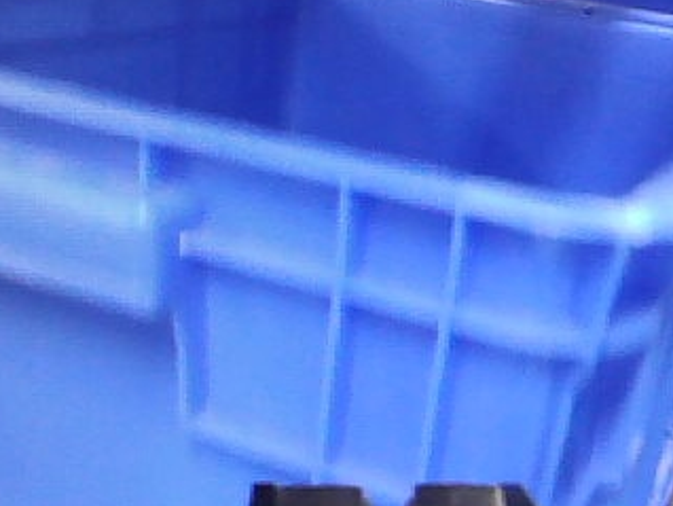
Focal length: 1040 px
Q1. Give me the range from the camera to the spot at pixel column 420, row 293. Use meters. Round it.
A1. Somewhere near 0.23 m.

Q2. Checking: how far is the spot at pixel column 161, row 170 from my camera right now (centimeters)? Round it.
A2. Its depth is about 24 cm.

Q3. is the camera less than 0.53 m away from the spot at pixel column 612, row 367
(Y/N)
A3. Y

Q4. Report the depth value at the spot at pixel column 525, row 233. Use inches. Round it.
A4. About 8 in from the camera.

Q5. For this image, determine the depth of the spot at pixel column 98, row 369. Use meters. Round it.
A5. The camera is 0.28 m from the spot at pixel column 98, row 369.

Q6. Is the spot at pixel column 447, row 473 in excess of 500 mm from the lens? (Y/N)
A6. N

